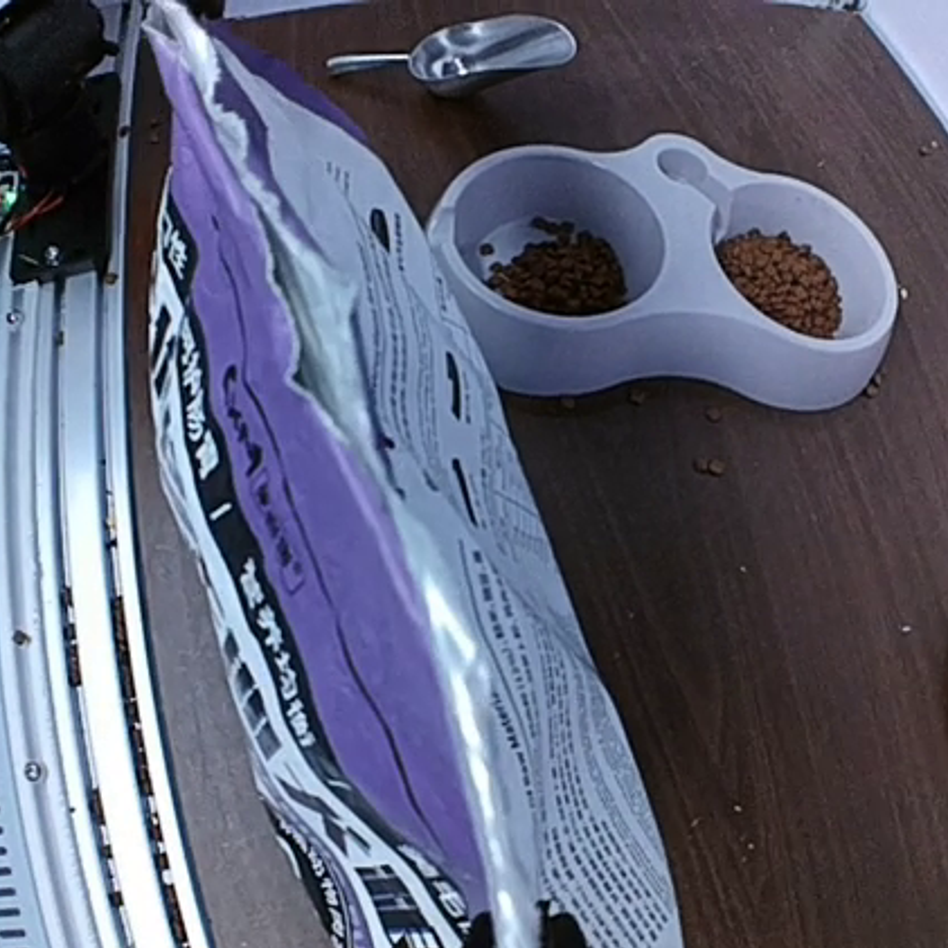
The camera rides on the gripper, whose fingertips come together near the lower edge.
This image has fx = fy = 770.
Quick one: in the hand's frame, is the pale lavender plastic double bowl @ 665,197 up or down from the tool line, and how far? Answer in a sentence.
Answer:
The up/down move of the end effector in its own frame that lines it up with the pale lavender plastic double bowl @ 665,197 is 4.1 inches up.
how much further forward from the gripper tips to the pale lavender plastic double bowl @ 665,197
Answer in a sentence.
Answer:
The remaining forward travel before the fingers are even with the pale lavender plastic double bowl @ 665,197 is 15.9 inches.
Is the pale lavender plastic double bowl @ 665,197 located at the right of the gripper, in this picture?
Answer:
Yes
